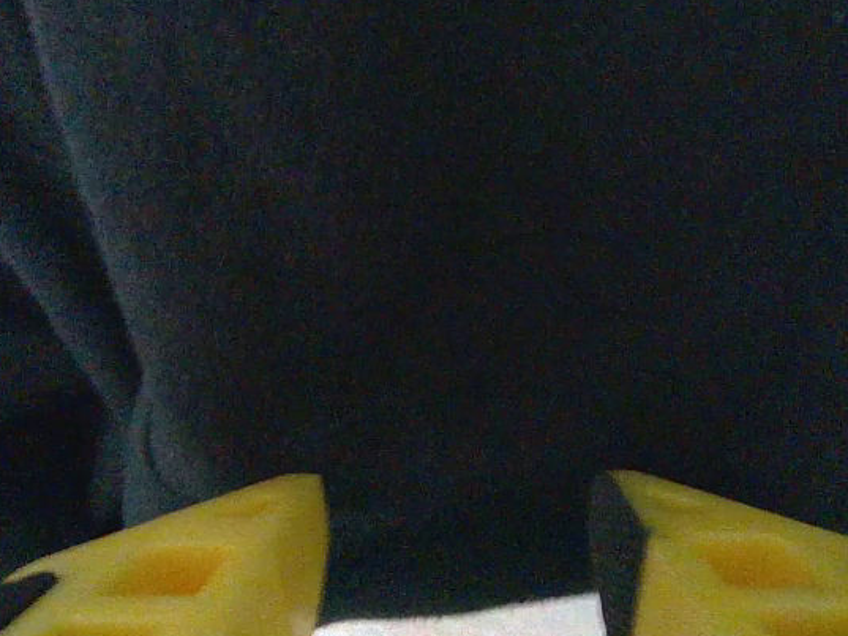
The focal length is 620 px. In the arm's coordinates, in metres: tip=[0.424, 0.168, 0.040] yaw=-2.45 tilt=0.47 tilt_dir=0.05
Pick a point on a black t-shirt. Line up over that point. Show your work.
Black t-shirt: pixel (454, 204)
Spot straight below the gripper: (478, 477)
Offset right in the picture ≈ -0.002 m
Offset up in the picture ≈ 0.045 m
Picture right, in the arm's axes = (cos(yaw), sin(yaw)) = (cos(-2.45), sin(-2.45)) = (-0.770, -0.638)
Picture up, in the arm's axes = (-sin(yaw), cos(yaw)) = (0.638, -0.770)
Move = offset right * picture right + offset up * picture up = -0.002 * (-0.770, -0.638) + 0.045 * (0.638, -0.770) = (0.030, -0.033) m
Goal = tip + move = (0.424, 0.168) + (0.030, -0.033) = (0.454, 0.135) m
Distance to move = sqrt(0.030^2 + (-0.033)^2) = 0.045 m
Lined up already (within 0.02 m)? 0.045 >= 0.02, so no
